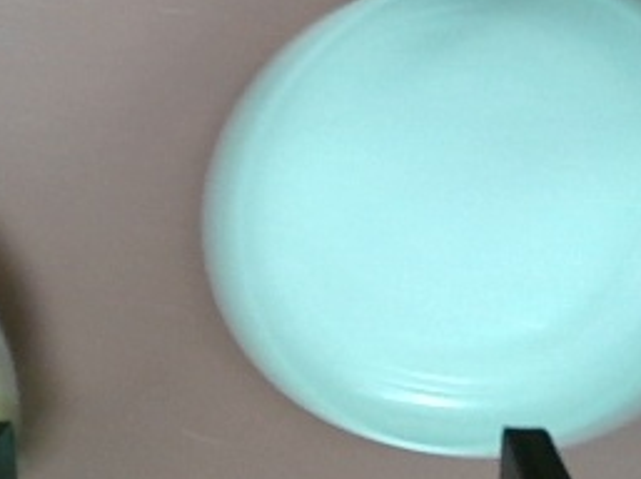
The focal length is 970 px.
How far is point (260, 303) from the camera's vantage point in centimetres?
39.0

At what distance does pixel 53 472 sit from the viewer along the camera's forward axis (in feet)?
1.461

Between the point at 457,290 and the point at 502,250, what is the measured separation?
0.081 ft

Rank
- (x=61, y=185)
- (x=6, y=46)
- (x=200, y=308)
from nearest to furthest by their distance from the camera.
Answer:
(x=6, y=46) → (x=61, y=185) → (x=200, y=308)

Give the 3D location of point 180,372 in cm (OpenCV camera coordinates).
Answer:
(-5.9, 5.6, 42.3)

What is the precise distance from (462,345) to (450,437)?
0.038 meters

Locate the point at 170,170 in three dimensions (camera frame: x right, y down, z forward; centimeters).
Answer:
(-5.9, -2.8, 38.1)

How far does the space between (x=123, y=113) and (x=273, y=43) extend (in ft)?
0.211

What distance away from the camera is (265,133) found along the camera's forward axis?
0.362 metres

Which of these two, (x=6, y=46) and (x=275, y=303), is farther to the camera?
(x=275, y=303)

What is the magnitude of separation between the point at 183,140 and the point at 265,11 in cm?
6.1

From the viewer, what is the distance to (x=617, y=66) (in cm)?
35.3

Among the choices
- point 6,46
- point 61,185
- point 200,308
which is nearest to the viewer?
point 6,46

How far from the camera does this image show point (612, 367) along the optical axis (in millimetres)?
401

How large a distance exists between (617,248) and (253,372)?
0.526ft

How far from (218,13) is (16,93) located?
0.084 meters

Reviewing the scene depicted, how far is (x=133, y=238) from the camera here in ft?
1.291

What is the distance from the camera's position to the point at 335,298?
39.8 centimetres

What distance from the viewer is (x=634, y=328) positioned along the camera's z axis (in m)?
0.395

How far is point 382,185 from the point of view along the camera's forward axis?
14.88 inches

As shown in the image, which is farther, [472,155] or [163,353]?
[163,353]

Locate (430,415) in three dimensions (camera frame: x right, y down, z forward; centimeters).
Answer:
(4.6, 7.2, 41.3)
